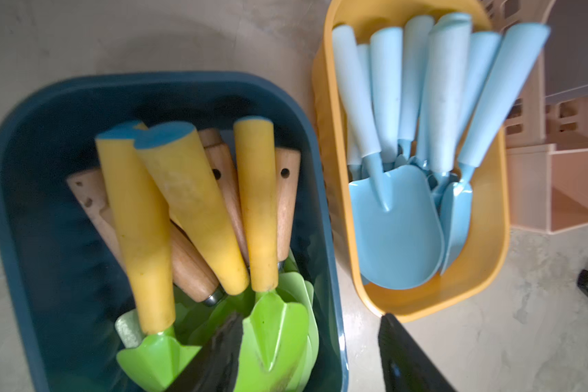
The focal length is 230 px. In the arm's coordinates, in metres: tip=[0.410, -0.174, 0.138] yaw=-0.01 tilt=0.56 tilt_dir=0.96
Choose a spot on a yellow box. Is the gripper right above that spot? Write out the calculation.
Yellow box: at (371, 12)
Going straight down, the gripper lands at: (279, 266)
Error right in the image ~ 0.070 m
Error up in the image ~ 0.179 m
Image right, in the arm's axes = (cos(yaw), sin(yaw)) = (cos(-0.01), sin(-0.01)) = (1.000, -0.010)
Image up, in the arm's axes = (-sin(yaw), cos(yaw)) = (0.010, 1.000)
Move = error right * image right + error up * image up = 0.070 * (1.000, -0.010) + 0.179 * (0.010, 1.000) = (0.072, 0.178) m
New position = tip + move = (0.410, -0.174) + (0.072, 0.178) = (0.482, 0.004) m
Distance to move = sqrt(0.072**2 + 0.178**2) = 0.192 m
Lined up (within 0.02 m)? 0.192 >= 0.02, so no
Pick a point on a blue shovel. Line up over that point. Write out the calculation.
Blue shovel: at (525, 38)
Going straight down, the gripper lands at: (279, 266)
Error right in the image ~ 0.169 m
Error up in the image ~ 0.155 m
Image right, in the arm's axes = (cos(yaw), sin(yaw)) = (cos(-0.01), sin(-0.01)) = (1.000, -0.010)
Image up, in the arm's axes = (-sin(yaw), cos(yaw)) = (0.010, 1.000)
Move = error right * image right + error up * image up = 0.169 * (1.000, -0.010) + 0.155 * (0.010, 1.000) = (0.171, 0.153) m
New position = tip + move = (0.410, -0.174) + (0.171, 0.153) = (0.581, -0.021) m
Distance to move = sqrt(0.171**2 + 0.153**2) = 0.229 m
Lined up before moving (within 0.02 m)? 0.229 >= 0.02, so no
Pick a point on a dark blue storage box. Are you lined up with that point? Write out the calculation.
Dark blue storage box: at (71, 294)
Going straight down, the gripper lands at: (279, 266)
Error right in the image ~ -0.121 m
Error up in the image ~ -0.006 m
Image right, in the arm's axes = (cos(yaw), sin(yaw)) = (cos(-0.01), sin(-0.01)) = (1.000, -0.010)
Image up, in the arm's axes = (-sin(yaw), cos(yaw)) = (0.010, 1.000)
Move = error right * image right + error up * image up = -0.121 * (1.000, -0.010) + (-0.006) * (0.010, 1.000) = (-0.121, -0.005) m
New position = tip + move = (0.410, -0.174) + (-0.121, -0.005) = (0.289, -0.179) m
Distance to move = sqrt((-0.121)**2 + (-0.005)**2) = 0.121 m
Lined up (within 0.02 m)? 0.121 >= 0.02, so no
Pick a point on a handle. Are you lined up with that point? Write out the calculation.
Handle: at (289, 157)
Going straight down, the gripper lands at: (279, 266)
Error right in the image ~ 0.003 m
Error up in the image ~ 0.072 m
Image right, in the arm's axes = (cos(yaw), sin(yaw)) = (cos(-0.01), sin(-0.01)) = (1.000, -0.010)
Image up, in the arm's axes = (-sin(yaw), cos(yaw)) = (0.010, 1.000)
Move = error right * image right + error up * image up = 0.003 * (1.000, -0.010) + 0.072 * (0.010, 1.000) = (0.004, 0.072) m
New position = tip + move = (0.410, -0.174) + (0.004, 0.072) = (0.414, -0.102) m
Distance to move = sqrt(0.004**2 + 0.072**2) = 0.072 m
Lined up (within 0.02 m)? 0.072 >= 0.02, so no
